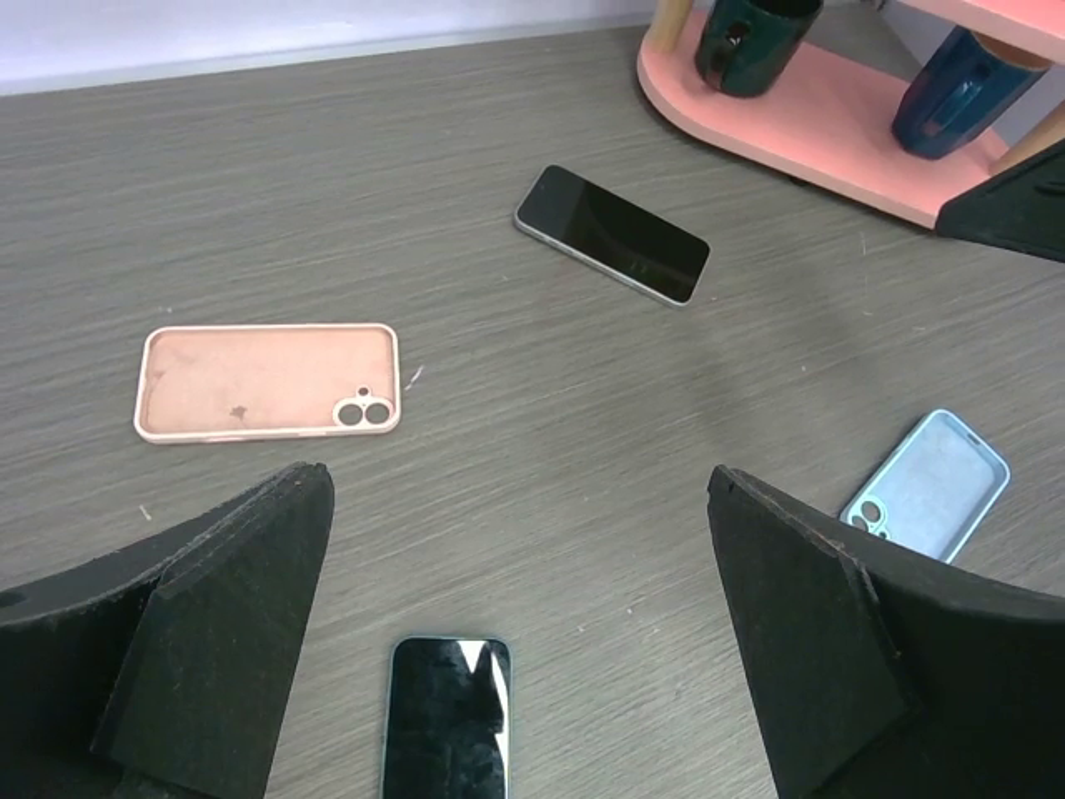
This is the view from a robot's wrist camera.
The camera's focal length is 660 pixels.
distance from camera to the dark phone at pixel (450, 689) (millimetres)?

372 mm

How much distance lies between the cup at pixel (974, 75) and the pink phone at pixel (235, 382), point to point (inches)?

24.5 in

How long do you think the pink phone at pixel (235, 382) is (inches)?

6.5 in

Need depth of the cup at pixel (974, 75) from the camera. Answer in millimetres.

530 mm

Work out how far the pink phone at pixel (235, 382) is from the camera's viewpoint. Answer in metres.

0.432 m

